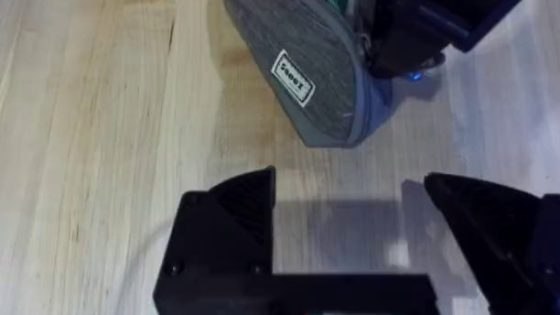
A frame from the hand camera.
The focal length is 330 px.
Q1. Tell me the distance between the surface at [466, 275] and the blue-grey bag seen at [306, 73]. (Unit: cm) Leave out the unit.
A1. 17.7

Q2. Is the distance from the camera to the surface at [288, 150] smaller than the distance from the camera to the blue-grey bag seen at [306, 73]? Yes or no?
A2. No.

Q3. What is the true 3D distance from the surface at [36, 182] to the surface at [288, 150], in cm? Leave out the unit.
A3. 20.1

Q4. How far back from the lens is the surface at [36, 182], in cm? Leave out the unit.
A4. 26.2

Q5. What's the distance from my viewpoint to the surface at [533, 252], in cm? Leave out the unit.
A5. 12.9

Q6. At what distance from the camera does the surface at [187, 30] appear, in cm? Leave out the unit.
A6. 28.9

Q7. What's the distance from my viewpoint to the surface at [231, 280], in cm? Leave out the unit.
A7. 10.6

